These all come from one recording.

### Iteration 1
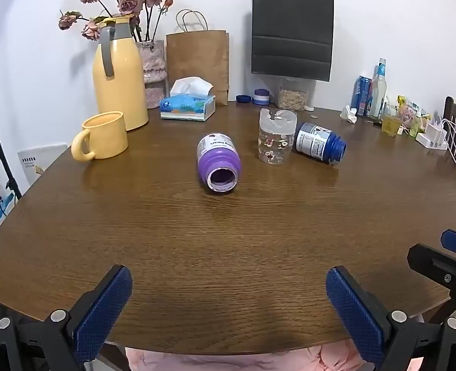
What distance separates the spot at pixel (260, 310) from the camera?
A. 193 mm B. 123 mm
A

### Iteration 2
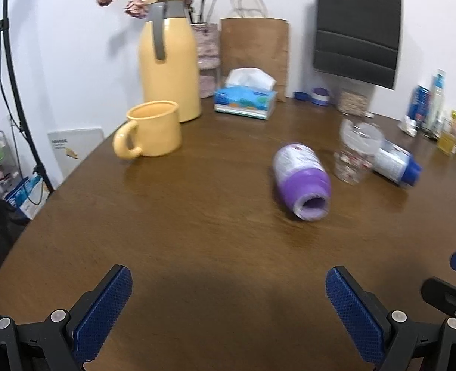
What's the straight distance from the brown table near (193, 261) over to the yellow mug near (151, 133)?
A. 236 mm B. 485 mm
A
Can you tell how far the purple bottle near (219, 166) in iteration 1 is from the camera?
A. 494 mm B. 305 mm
B
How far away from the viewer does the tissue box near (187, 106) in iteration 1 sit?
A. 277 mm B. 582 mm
B
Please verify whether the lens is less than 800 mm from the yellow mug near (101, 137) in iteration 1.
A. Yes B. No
A
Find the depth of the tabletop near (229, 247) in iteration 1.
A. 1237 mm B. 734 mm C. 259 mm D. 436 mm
C
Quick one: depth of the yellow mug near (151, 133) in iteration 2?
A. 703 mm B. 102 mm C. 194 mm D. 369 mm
D
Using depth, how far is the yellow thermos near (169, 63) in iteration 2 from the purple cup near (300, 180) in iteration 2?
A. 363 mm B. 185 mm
A
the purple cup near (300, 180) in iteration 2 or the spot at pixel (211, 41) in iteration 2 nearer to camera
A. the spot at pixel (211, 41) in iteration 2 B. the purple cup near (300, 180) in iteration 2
B
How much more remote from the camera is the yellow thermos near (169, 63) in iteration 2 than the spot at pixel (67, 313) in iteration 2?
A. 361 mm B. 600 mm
A
